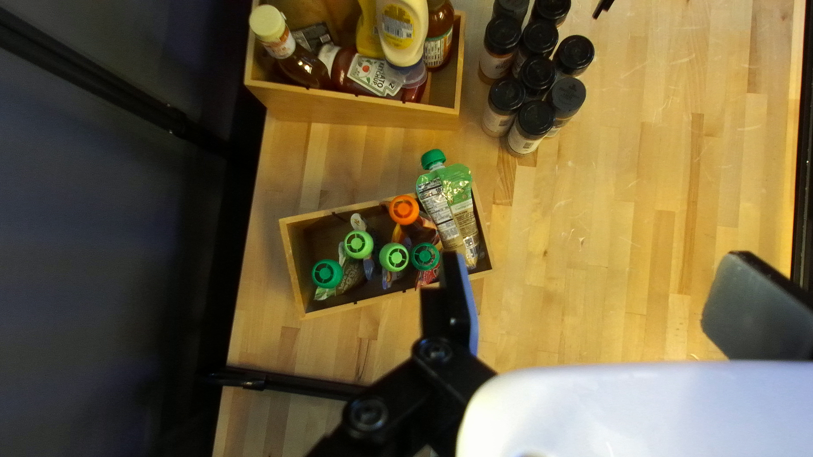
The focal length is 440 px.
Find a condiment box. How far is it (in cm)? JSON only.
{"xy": [294, 103], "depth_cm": 60.1}
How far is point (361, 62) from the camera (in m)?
0.60
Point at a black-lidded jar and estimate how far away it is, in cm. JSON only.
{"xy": [506, 92], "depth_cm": 54.7}
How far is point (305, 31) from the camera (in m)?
0.60
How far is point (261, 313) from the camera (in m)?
0.65
